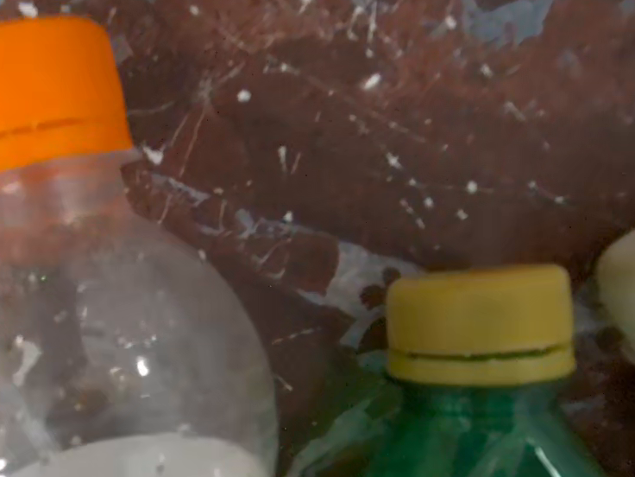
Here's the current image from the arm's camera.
**If you measured straight from the surface at [499, 316] to the surface at [258, 21] with a ruler, what would you get? Roughly is fine.**
roughly 7 centimeters

**The surface at [499, 316] is how far from the camera? Roughly is fine.**
I'd say 11 centimeters.

**Looking at this photo, what's the depth of the surface at [402, 77]? Roughly is fine.**
14 centimeters or so.

**Say the depth of the surface at [258, 21]. Roughly is fine.**
I'd say 13 centimeters.

**Give me the direct distance from the surface at [402, 77] to the surface at [200, 240]. Roughly is fine.**
Approximately 5 centimeters.

**depth of the surface at [251, 118]
Roughly is fine.**
It's roughly 13 centimeters from the lens.

**depth from camera for the surface at [554, 226]
Roughly is fine.**
It's about 15 centimeters away.

